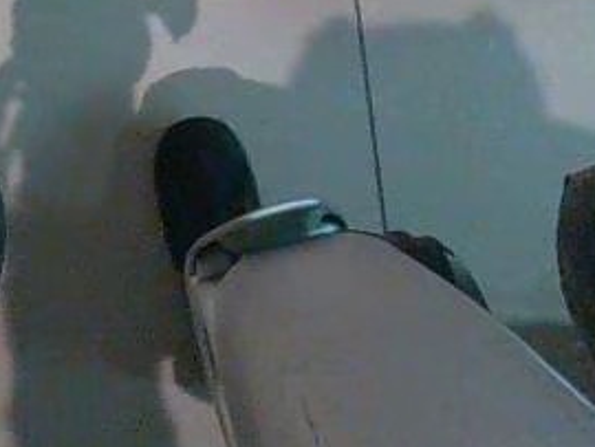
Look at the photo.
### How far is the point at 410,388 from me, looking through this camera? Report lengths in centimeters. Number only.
17.5

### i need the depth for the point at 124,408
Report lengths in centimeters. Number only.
63.6

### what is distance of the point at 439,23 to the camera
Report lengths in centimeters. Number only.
62.8

